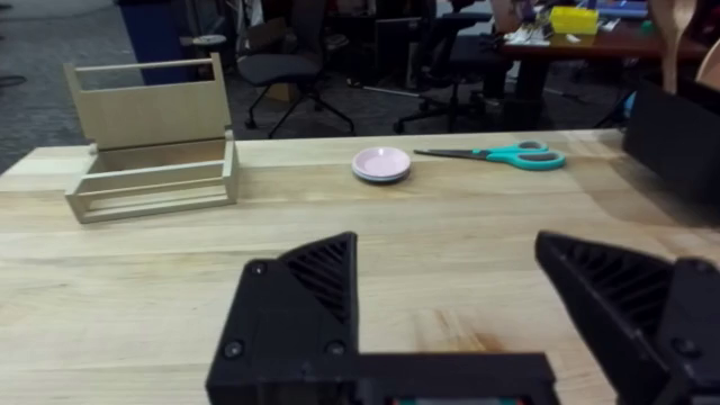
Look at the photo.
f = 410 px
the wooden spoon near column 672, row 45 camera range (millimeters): 452
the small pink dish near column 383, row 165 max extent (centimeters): 7.9
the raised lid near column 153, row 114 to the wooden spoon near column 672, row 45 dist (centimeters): 63.3
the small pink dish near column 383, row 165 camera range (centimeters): 57.0
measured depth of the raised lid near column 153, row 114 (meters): 0.553
